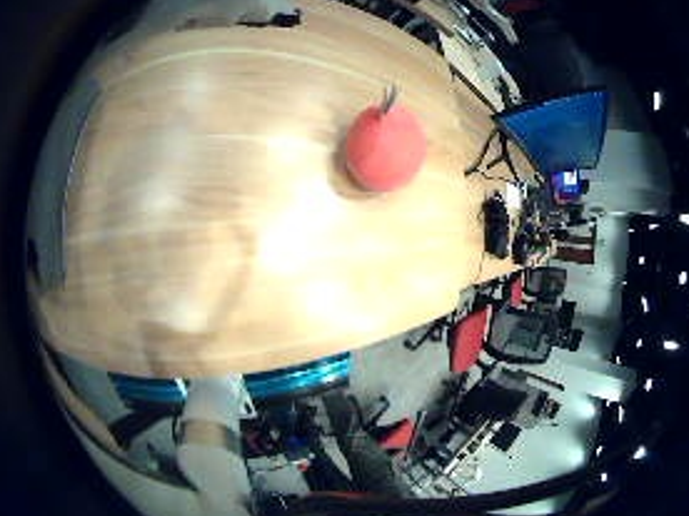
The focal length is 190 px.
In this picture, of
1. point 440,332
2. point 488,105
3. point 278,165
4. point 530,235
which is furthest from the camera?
point 440,332

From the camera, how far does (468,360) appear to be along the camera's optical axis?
1.044 metres

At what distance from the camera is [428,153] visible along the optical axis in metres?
0.322

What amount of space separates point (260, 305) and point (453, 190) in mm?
441

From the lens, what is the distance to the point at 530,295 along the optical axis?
156.3 centimetres

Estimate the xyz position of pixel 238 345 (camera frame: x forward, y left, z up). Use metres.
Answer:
(0.230, 0.149, -0.122)

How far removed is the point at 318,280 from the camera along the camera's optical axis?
0.266 meters

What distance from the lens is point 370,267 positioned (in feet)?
0.983

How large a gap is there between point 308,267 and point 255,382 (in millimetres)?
254

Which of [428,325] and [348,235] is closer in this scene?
[348,235]

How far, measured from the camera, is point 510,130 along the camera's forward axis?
0.349 m

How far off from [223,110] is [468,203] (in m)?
0.613

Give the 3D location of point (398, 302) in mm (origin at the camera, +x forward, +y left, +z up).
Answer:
(336, -99, -85)

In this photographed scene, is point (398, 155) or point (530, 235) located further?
point (530, 235)

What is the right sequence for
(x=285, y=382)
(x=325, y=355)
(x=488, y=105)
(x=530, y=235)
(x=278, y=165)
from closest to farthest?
(x=278, y=165), (x=325, y=355), (x=285, y=382), (x=488, y=105), (x=530, y=235)

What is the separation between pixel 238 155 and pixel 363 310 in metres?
0.291

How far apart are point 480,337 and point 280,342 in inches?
55.81

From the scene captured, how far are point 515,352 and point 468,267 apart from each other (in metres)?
4.103

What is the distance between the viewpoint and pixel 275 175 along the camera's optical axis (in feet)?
0.727

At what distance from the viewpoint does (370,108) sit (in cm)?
19.2

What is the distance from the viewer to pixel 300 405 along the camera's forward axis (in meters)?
0.885

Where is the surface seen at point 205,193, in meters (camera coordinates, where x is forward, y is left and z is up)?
(0.190, 0.171, 0.075)

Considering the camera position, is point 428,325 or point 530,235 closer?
point 530,235
